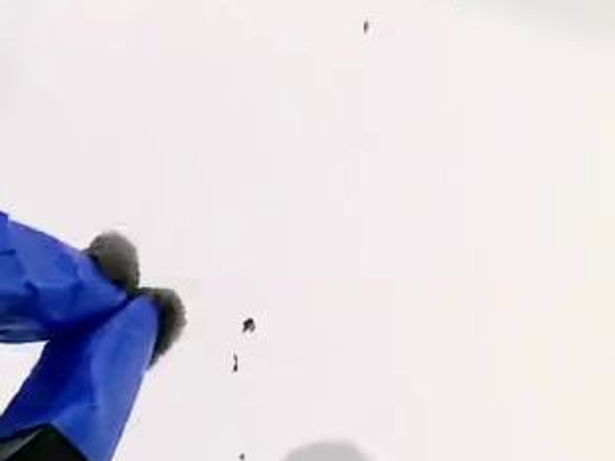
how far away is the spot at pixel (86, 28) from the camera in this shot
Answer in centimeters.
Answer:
roughly 33.0 centimeters
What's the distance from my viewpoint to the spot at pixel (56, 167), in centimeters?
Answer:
roughly 28.9 centimeters
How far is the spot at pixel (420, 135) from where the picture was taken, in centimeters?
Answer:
roughly 19.0 centimeters
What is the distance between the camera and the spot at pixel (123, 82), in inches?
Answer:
roughly 11.4 inches
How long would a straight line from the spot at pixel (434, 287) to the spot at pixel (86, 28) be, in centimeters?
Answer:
roughly 21.2 centimeters
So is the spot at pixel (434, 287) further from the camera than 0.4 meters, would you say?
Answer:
no
